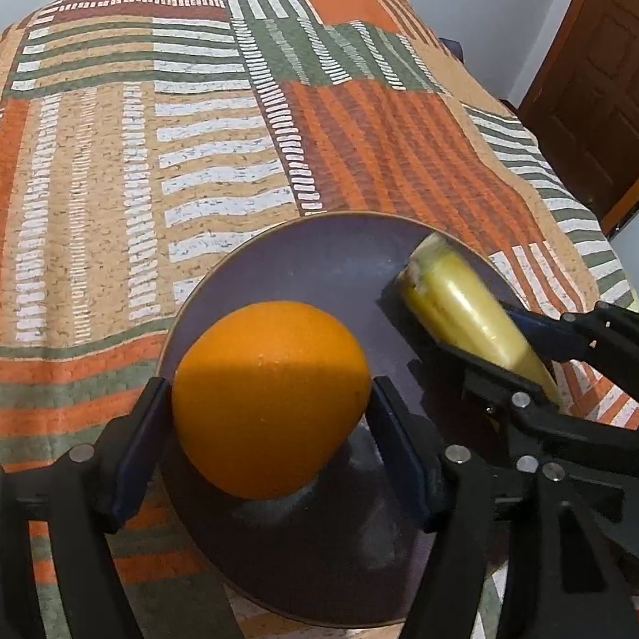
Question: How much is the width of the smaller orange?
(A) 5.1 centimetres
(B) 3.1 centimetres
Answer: (A) 5.1 centimetres

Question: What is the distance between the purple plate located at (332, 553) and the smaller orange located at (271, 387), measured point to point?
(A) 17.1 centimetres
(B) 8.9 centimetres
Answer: (B) 8.9 centimetres

